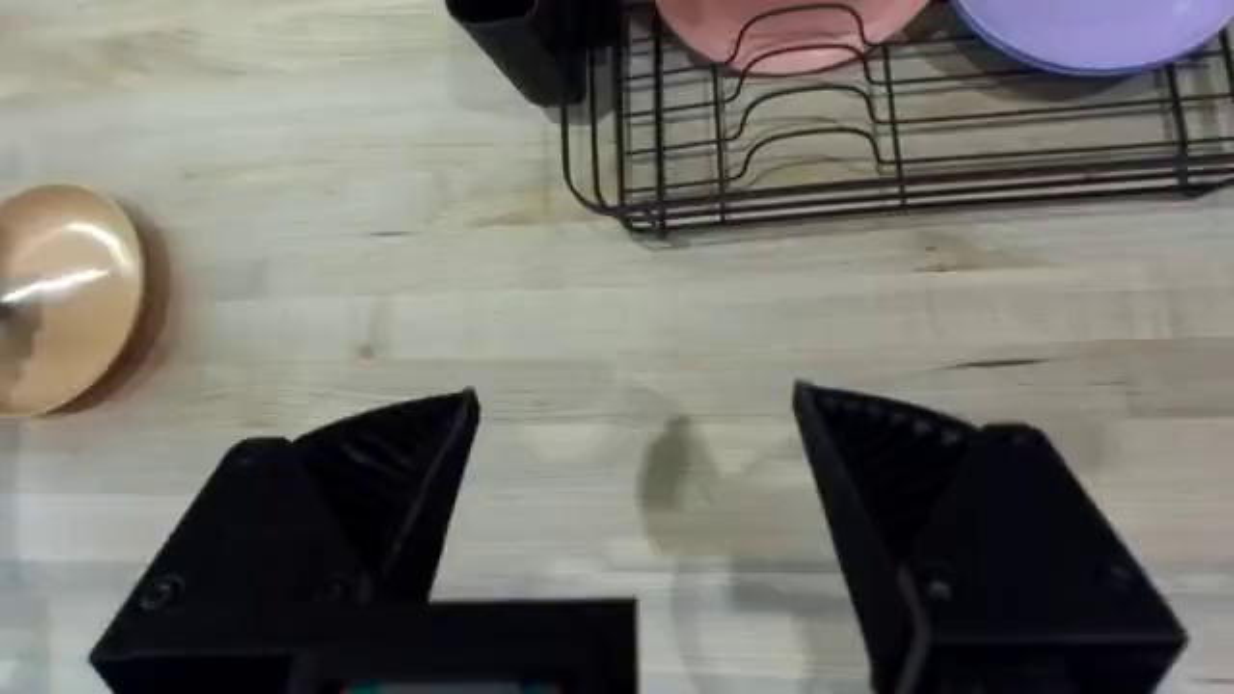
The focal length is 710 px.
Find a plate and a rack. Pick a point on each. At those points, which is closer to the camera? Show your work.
Plate: at (56, 290), depth: about 53.6 cm
Rack: at (887, 143), depth: about 45.4 cm
Compare the depths: 45.4 < 53.6
Closer to the camera: rack
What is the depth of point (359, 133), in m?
0.521
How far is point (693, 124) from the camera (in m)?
0.475
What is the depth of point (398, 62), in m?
0.527
